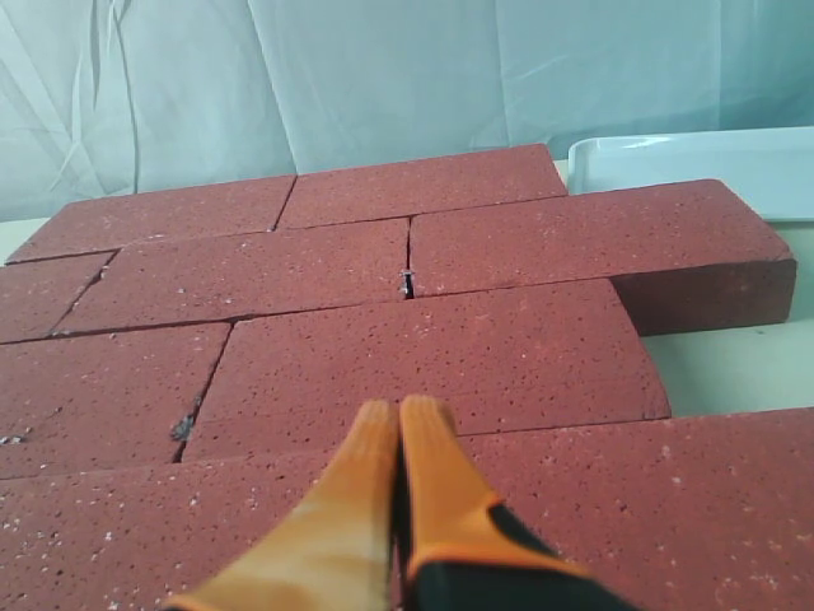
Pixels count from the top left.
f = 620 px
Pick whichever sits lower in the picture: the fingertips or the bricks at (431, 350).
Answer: The fingertips
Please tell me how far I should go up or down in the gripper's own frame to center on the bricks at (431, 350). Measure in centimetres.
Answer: Down 8.9 centimetres
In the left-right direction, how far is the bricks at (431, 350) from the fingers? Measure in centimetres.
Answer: Right 1.8 centimetres
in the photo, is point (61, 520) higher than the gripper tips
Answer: No
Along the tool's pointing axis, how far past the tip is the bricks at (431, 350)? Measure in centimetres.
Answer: 21.6 centimetres
